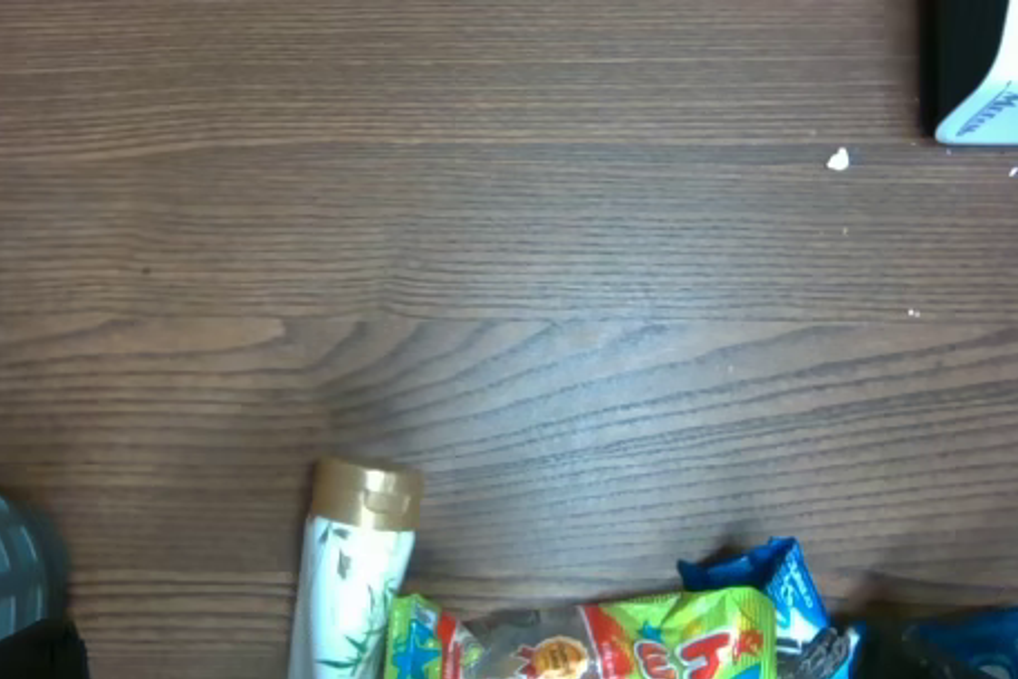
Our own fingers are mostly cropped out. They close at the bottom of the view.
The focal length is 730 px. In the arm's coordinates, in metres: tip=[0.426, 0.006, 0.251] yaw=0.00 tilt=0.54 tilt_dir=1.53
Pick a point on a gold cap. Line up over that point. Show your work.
Gold cap: pixel (369, 492)
Going straight down, the gripper lands at: (444, 517)
Offset right in the image ≈ -0.032 m
Offset up in the image ≈ 0.013 m
Image right, in the arm's axes = (cos(yaw), sin(yaw)) = (cos(0.00), sin(0.00)) = (1.000, 0.000)
Image up, in the arm's axes = (-sin(yaw), cos(yaw)) = (0.000, 1.000)
Move = offset right × image right + offset up × image up = -0.032 × (1.000, 0.000) + 0.013 × (0.000, 1.000) = (-0.032, 0.013) m
Target = tip + move = (0.426, 0.006) + (-0.032, 0.013) = (0.394, 0.019) m
Distance to move = √((-0.032)² + 0.013²) = 0.035 m
Lined up to begin with (within 0.02 m)? 0.035 ≥ 0.02, so no
